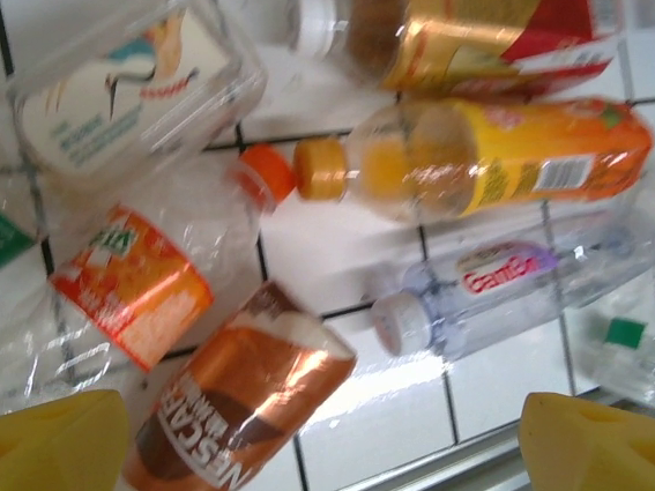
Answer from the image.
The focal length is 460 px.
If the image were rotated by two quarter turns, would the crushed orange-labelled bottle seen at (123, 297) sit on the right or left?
right
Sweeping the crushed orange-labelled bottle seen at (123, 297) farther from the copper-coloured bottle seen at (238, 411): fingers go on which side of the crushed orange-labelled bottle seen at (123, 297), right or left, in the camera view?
right
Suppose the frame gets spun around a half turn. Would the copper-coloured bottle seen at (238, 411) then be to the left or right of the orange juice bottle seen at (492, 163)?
right
